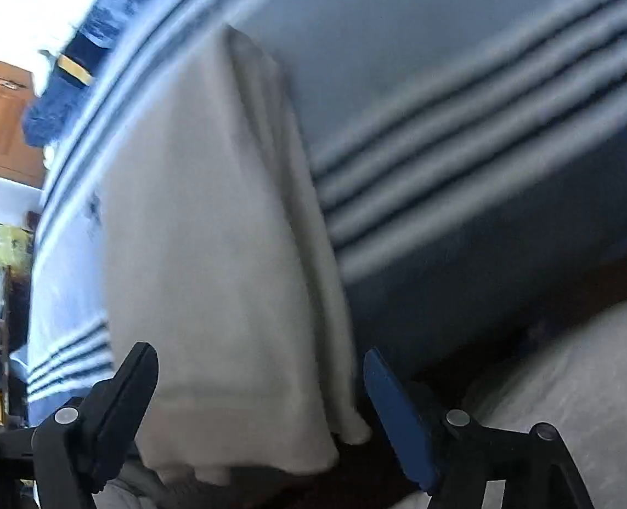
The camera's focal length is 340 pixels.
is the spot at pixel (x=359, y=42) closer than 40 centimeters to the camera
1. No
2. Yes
2. Yes
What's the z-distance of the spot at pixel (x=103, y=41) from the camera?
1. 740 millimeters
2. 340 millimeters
1. 740 millimeters
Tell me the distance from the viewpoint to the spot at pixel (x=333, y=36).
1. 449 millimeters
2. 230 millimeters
2. 230 millimeters
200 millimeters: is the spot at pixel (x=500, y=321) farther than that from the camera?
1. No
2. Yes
1. No
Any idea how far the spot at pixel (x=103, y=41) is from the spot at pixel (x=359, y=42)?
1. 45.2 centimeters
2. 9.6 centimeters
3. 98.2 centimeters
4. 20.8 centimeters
3. 98.2 centimeters
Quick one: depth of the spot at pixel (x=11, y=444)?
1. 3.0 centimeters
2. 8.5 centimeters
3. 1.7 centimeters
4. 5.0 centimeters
4. 5.0 centimeters
